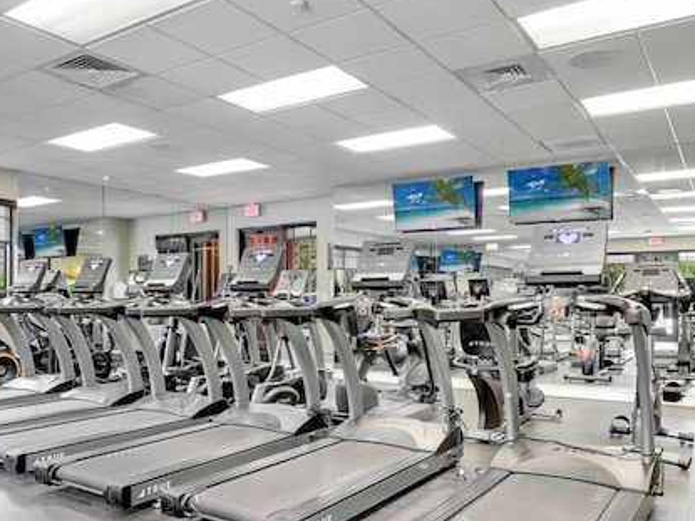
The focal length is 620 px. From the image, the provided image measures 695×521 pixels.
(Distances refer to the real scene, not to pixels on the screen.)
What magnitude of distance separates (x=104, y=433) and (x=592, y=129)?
5.46m

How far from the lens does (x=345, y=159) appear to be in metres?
7.85

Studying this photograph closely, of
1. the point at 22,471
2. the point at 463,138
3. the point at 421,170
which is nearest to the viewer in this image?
the point at 22,471

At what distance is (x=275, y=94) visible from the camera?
214 inches

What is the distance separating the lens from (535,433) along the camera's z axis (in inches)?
204

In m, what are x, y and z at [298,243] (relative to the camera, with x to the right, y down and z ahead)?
(-0.89, -0.29, 11.12)

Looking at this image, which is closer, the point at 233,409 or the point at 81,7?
the point at 81,7

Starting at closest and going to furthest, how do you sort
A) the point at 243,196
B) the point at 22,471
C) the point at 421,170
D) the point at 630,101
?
the point at 22,471, the point at 630,101, the point at 421,170, the point at 243,196

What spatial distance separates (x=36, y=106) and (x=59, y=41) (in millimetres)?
1570

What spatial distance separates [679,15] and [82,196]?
26.2 ft

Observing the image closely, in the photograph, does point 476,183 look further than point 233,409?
Yes

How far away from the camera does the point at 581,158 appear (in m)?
7.88

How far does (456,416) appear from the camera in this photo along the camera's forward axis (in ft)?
13.2

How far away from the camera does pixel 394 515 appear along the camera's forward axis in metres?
3.16

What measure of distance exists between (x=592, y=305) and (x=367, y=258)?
6.90ft

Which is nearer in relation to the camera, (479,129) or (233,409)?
(233,409)

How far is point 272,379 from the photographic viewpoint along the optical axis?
5.79m

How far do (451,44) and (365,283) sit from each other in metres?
1.99

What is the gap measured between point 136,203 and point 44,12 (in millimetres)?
6678

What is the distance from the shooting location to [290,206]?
1103 cm

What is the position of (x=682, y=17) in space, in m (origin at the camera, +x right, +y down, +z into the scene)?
(2.03, -1.48, 4.16)

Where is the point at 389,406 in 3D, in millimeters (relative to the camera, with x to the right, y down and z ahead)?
(366, 1311, 5568)

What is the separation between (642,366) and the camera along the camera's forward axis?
3768 mm
